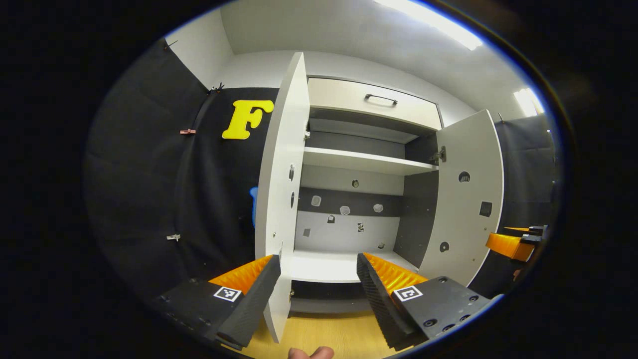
depth at the surface at column 191, row 168 ... 43.9cm.
point-to-point distance the surface at column 352, row 70–the surface at column 192, row 239 ... 125.3cm.
the surface at column 275, row 256 distance from viewpoint ... 12.5cm.
deeper object, the surface at column 221, row 212 vs the surface at column 352, row 70 ... The surface at column 352, row 70.
measured depth of the surface at column 192, row 239 ... 44.6cm.
